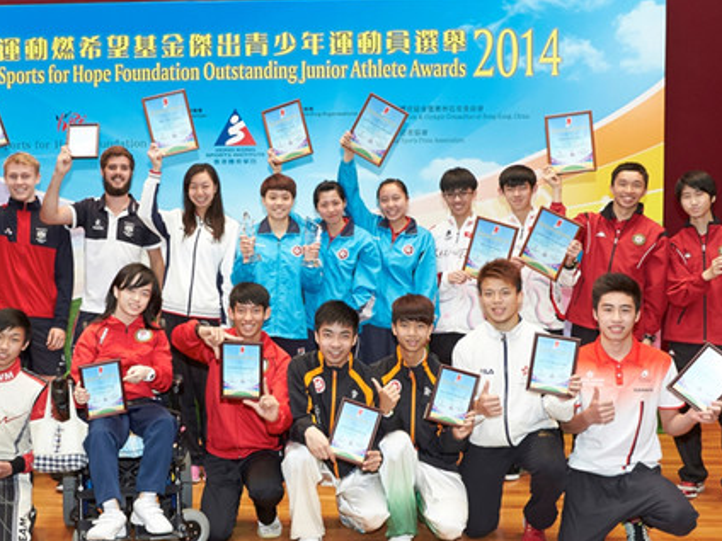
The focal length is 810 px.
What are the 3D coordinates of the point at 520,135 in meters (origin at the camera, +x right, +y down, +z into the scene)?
(1.09, -0.93, 5.70)

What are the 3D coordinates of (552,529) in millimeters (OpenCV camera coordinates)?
(873, 1190, 3778)

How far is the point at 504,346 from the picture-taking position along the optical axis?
357cm

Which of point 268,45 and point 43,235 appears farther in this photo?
point 268,45

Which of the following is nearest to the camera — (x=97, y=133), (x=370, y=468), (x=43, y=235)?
(x=370, y=468)

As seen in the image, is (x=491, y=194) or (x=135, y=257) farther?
(x=491, y=194)

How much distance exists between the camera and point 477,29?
565 cm

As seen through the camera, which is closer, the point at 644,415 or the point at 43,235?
the point at 644,415

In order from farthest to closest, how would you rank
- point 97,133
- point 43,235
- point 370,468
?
point 97,133 > point 43,235 > point 370,468

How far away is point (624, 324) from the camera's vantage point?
3.40 meters

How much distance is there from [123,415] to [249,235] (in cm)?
125

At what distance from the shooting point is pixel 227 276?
4233 mm

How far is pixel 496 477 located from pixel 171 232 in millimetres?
2096

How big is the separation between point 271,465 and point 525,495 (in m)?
1.51

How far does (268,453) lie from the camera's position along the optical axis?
359cm

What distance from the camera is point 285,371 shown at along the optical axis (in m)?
3.61

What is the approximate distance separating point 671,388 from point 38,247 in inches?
122

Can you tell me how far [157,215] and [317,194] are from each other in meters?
0.88

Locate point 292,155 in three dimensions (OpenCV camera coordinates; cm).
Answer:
(-43, -71, 502)

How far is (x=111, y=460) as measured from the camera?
3159mm

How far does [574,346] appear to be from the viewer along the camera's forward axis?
3.32 m

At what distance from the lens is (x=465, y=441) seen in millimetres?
3606

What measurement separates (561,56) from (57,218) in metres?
3.55
